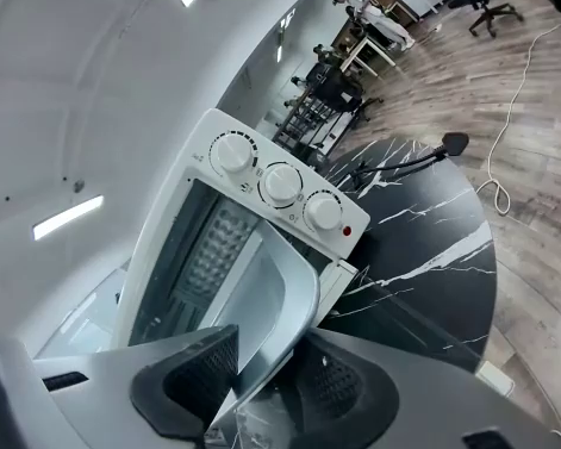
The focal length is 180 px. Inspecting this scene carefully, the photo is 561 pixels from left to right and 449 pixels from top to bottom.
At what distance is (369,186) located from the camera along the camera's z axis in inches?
12.80

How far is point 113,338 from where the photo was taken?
7.06 inches

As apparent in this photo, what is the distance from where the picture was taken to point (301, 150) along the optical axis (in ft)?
11.433

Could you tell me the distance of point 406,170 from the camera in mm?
253

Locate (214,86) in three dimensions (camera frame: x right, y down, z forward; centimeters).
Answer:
(-106.9, -241.1, 260.0)

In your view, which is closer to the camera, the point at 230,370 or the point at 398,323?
the point at 230,370

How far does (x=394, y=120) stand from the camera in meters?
1.728

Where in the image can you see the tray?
[275,295]

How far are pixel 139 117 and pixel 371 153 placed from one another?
3706mm

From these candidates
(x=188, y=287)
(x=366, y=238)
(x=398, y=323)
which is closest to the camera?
(x=398, y=323)

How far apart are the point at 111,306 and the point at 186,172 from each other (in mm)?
3353

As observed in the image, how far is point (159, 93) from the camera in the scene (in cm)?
234.3

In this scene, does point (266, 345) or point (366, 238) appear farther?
point (366, 238)

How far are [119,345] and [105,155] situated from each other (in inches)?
152.07

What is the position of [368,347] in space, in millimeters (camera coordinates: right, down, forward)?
(43, 56, 70)

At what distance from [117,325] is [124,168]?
381.6 centimetres

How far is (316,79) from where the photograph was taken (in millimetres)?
2041

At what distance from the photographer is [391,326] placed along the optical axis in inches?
5.98
